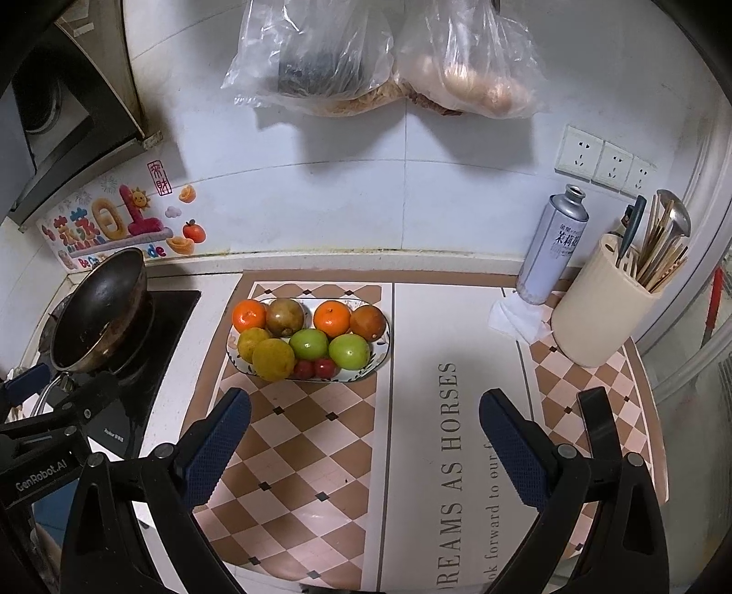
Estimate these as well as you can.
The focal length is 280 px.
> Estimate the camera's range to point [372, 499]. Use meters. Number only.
0.31
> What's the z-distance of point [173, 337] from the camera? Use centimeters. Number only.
48
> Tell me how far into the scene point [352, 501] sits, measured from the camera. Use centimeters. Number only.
31
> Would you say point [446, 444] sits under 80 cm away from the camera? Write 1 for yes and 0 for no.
1
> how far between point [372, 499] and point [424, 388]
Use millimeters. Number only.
182
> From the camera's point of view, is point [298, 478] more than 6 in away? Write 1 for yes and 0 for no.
1
